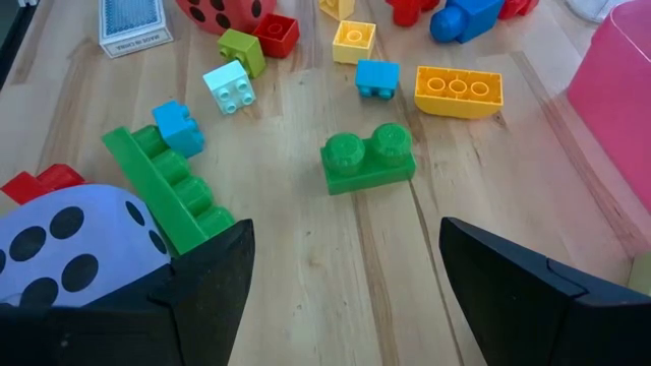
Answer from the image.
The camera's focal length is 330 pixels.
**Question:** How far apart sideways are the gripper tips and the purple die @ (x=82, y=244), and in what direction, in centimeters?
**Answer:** 12.5 centimeters to the left

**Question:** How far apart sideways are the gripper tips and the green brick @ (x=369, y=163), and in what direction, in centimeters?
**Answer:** 2.0 centimeters to the right

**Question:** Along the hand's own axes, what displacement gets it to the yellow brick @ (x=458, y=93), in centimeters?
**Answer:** 9.0 centimeters to the right; 3.2 centimeters up; 16.3 centimeters forward

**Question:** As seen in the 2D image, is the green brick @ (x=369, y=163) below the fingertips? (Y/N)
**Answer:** N

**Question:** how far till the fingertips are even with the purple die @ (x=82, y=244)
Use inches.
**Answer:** approximately 1.5 inches

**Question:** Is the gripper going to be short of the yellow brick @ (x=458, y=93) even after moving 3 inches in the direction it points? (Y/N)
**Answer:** Y

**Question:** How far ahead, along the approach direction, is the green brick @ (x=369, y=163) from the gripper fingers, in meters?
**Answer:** approximately 0.121 meters

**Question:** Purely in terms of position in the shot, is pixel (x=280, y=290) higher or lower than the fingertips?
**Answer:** lower

